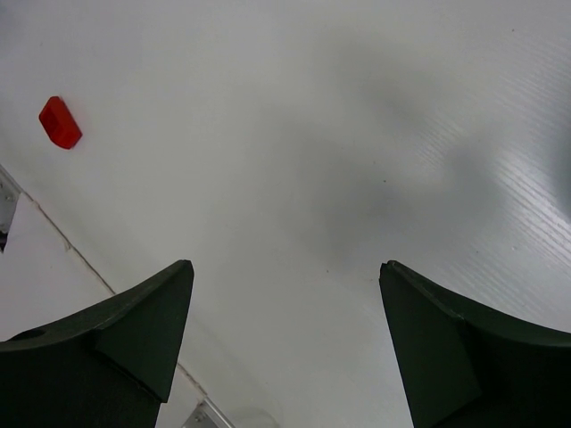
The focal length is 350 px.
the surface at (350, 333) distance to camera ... 331 mm
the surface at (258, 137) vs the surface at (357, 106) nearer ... The surface at (357, 106)
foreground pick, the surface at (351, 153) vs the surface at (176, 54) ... The surface at (351, 153)
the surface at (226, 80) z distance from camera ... 346 mm
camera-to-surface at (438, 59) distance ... 264 mm
